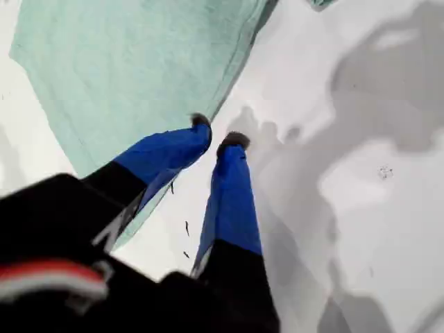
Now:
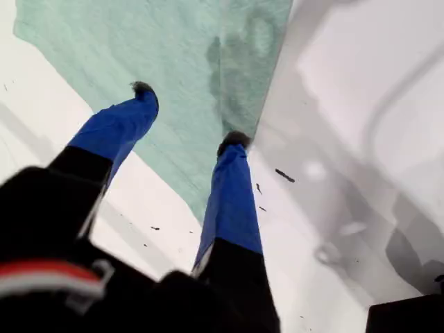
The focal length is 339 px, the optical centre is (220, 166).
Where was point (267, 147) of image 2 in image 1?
[195, 193]
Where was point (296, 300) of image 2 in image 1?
out of view
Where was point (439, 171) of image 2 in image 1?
[358, 250]
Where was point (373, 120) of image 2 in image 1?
[297, 181]
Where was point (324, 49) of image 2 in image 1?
[260, 101]
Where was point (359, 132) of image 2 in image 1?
[283, 191]
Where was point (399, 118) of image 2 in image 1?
[322, 183]
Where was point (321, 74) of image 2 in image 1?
[255, 125]
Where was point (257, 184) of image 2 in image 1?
[180, 234]
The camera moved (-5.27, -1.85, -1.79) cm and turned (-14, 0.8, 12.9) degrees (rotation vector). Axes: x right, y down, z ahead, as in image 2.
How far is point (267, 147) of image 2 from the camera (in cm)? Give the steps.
Match in image 1: (195, 193)
Lens distortion: small
Corrected for the turn = (195, 193) rotated by (14, -0.8, -12.9) degrees = (187, 116)
Shift in x = 187 - 267 = -80 px
Pixels from centre = 187 - 220 = -33 px
Depth = (focal length · move right - pixels from centre · move ahead) / shift = (339 · (-5.27) - (-33) · (-1.79)) / (-80) = (-1786.53 - 59.07) / (-80) = -1845.6 / (-80) = 23.1 cm
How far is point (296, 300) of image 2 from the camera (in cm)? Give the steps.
Match in image 1: out of view, so can't triangulate
Estimated depth ≈ 27.3 cm
